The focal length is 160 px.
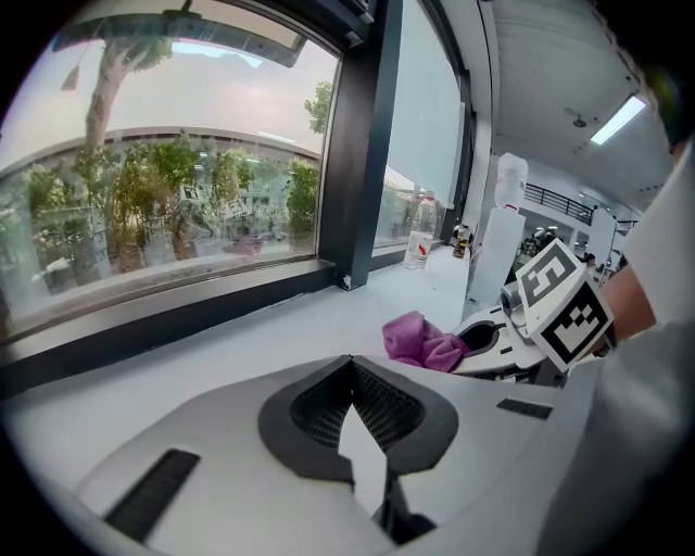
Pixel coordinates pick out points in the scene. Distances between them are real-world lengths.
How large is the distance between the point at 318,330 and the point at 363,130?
37.9 centimetres

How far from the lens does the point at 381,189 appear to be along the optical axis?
33.1 centimetres

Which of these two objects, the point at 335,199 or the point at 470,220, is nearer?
the point at 335,199

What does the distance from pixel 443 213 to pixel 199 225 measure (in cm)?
182.7

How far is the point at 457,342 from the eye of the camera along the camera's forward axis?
165mm

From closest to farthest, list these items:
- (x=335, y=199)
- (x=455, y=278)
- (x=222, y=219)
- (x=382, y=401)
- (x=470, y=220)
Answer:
1. (x=382, y=401)
2. (x=222, y=219)
3. (x=335, y=199)
4. (x=455, y=278)
5. (x=470, y=220)

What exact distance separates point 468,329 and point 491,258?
5.178 feet

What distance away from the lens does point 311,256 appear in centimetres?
41.4

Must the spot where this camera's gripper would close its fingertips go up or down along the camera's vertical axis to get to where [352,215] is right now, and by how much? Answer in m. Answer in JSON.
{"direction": "up", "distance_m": 0.179}

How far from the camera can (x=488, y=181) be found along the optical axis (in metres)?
1.734

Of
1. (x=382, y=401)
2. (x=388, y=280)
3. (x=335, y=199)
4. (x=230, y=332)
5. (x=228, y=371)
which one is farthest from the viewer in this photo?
(x=388, y=280)

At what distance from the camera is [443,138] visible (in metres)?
0.888

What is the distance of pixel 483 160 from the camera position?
1.653 m

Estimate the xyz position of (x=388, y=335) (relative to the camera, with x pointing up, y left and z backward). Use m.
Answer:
(-0.073, -0.049, -0.196)

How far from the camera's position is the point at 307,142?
30.6 cm

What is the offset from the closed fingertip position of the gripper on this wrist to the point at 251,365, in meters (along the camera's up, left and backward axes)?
(-0.057, 0.129, -0.062)

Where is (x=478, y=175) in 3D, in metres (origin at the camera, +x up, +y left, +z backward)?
(1.479, -1.877, -1.786)

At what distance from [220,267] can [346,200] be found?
0.283 metres

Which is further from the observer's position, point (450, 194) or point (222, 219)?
point (450, 194)

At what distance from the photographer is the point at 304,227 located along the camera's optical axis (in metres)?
0.385

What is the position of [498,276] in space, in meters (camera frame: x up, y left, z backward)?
(0.006, -1.374, -1.196)

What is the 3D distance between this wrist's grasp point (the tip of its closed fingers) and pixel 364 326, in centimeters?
17.2

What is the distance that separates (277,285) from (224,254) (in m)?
0.125

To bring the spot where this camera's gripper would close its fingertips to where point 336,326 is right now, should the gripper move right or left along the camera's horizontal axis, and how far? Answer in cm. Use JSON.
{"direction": "left", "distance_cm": 3.0}

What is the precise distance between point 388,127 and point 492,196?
259.7cm

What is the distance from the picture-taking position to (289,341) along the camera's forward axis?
22.0 cm

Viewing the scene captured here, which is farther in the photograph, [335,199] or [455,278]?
[455,278]
